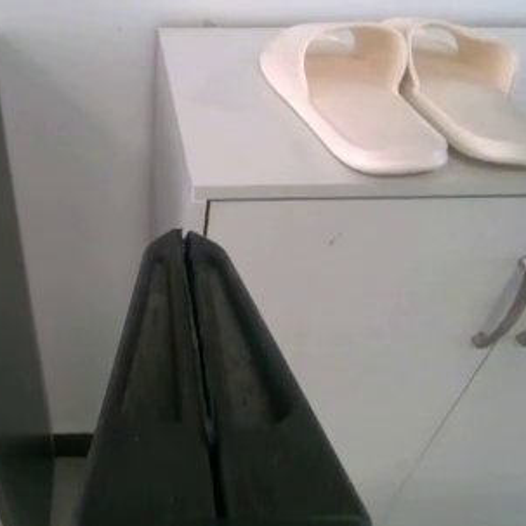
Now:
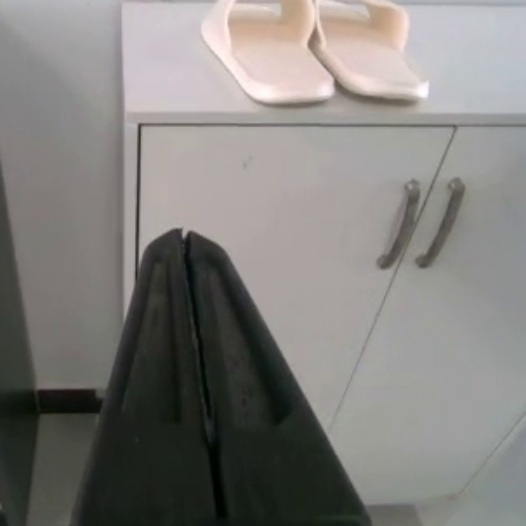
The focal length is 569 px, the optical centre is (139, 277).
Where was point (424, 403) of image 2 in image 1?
[500, 476]
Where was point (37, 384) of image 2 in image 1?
[52, 428]
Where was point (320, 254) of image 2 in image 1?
[407, 334]
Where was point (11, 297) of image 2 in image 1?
[29, 349]
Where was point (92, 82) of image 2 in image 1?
[123, 116]
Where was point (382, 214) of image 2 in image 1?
[487, 291]
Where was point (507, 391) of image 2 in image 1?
out of view
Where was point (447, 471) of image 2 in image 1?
out of view
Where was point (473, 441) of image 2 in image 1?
out of view
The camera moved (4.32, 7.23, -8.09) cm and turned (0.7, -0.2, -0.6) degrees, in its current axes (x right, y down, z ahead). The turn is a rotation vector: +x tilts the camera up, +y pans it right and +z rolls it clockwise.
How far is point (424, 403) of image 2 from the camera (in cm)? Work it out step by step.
Same point in image 1: (500, 476)
Lens distortion: small
Corrected for the turn = (500, 476) rotated by (-0.7, 0.2, 0.6) degrees = (502, 488)
Parallax in y = 488 − 403 = 85 px
Pixels from centre = 488 − 277 = 211 px
Depth = (focal length × move down − pixels from centre × move ahead) / parallax = (569 × 7.23 − 211 × (-8.09)) / 85 = (4113.87 − (-1706.99)) / 85 = 5820.86 / 85 = 68.5 cm
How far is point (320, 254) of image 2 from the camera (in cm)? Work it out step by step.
Same point in image 1: (407, 334)
Lens distortion: small
Corrected for the turn = (407, 334) rotated by (-0.7, 0.2, 0.6) degrees = (409, 344)
Parallax in y = 344 − 254 = 90 px
Pixels from centre = 344 − 277 = 67 px
Depth = (focal length × move down − pixels from centre × move ahead) / parallax = (569 × 7.23 − 67 × (-8.09)) / 90 = (4113.87 − (-542.03)) / 90 = 4655.9 / 90 = 51.7 cm
